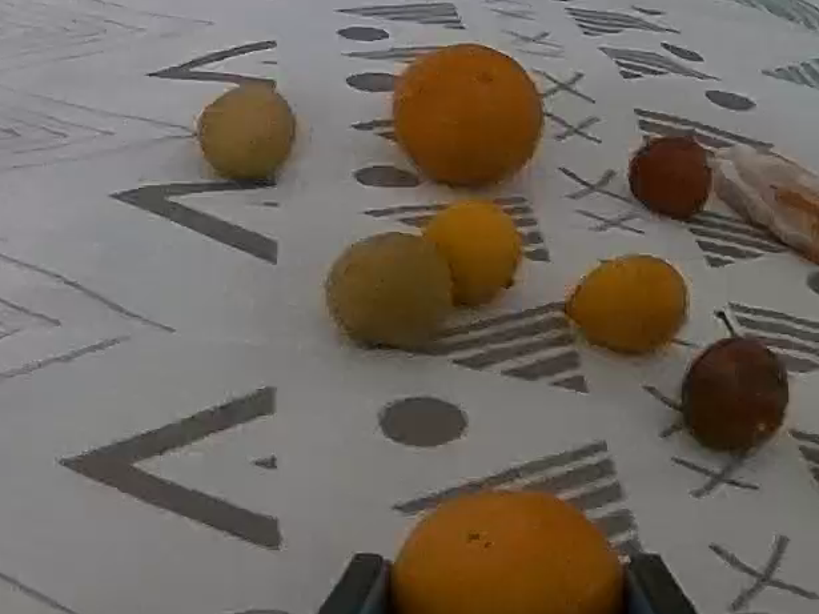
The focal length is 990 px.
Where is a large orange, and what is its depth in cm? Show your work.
Location: (466, 112)
Edge pixels: (393, 115), (541, 115)
Size in the image = 541 − 393 = 148 px
True size ≈ 4.1 cm
Depth = focal length × true size / size in the image = 990 × 4.1 / 148 = 27.4 cm
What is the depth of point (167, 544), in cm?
17.0
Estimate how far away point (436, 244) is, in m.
0.230
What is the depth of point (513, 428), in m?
0.212
